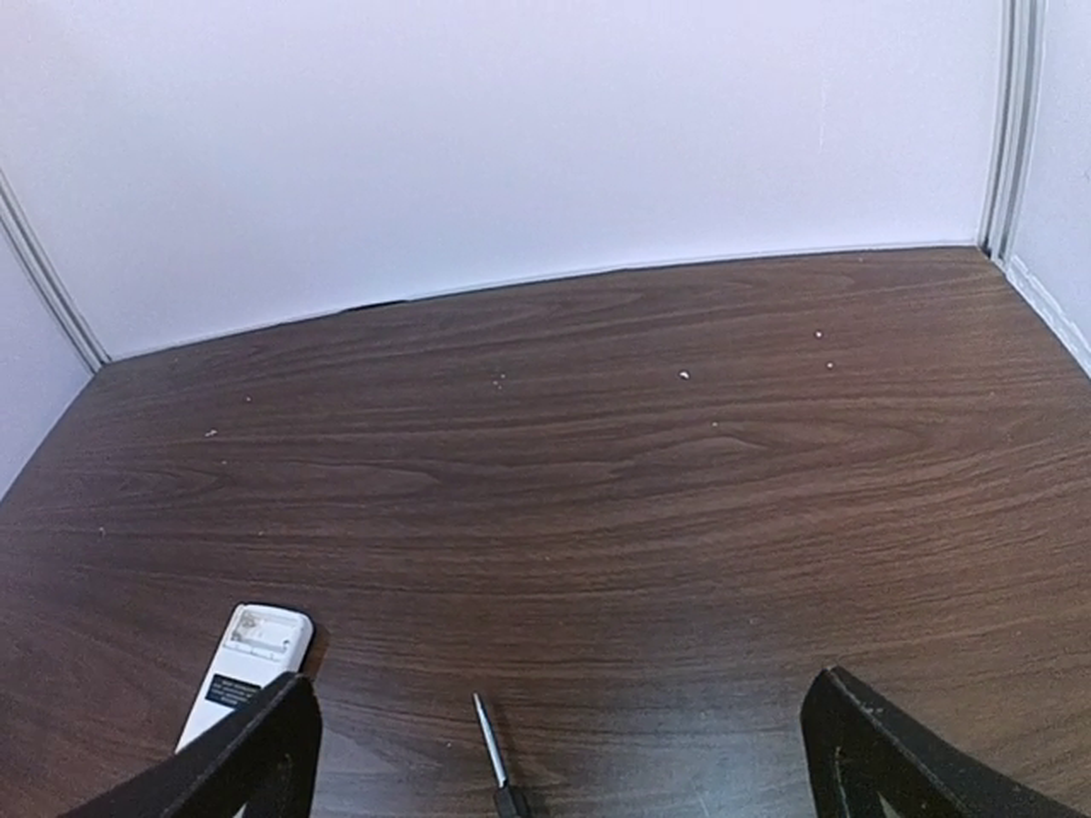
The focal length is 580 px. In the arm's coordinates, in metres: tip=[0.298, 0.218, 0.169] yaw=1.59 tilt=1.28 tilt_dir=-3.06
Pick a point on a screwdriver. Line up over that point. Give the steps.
Screwdriver: at (505, 793)
Going straight down, the gripper lands: below the picture
Offset right in the picture ≈ -0.059 m
Offset up in the picture ≈ 0.016 m
Picture right, in the arm's axes = (cos(yaw), sin(yaw)) = (cos(1.59), sin(1.59)) = (-0.019, 1.000)
Picture up, in the arm's axes = (-sin(yaw), cos(yaw)) = (-1.000, -0.019)
Move = offset right × picture right + offset up × picture up = -0.059 × (-0.019, 1.000) + 0.016 × (-1.000, -0.019) = (-0.015, -0.059) m
New position = tip + move = (0.298, 0.218) + (-0.015, -0.059) = (0.283, 0.159) m
Length of the move = √((-0.015)² + (-0.059)²) = 0.061 m
Already lined up (within 0.02 m)? 0.061 ≥ 0.02, so no
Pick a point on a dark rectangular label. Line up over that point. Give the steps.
Dark rectangular label: at (229, 691)
Going straight down, the gripper lands: below the picture
Offset right in the picture ≈ -0.211 m
Offset up in the picture ≈ 0.056 m
Picture right, in the arm's axes = (cos(yaw), sin(yaw)) = (cos(1.59), sin(1.59)) = (-0.019, 1.000)
Picture up, in the arm's axes = (-sin(yaw), cos(yaw)) = (-1.000, -0.019)
Move = offset right × picture right + offset up × picture up = -0.211 × (-0.019, 1.000) + 0.056 × (-1.000, -0.019) = (-0.052, -0.212) m
New position = tip + move = (0.298, 0.218) + (-0.052, -0.212) = (0.246, 0.006) m
Length of the move = √((-0.052)² + (-0.212)²) = 0.218 m
Already lined up (within 0.02 m)? 0.218 ≥ 0.02, so no
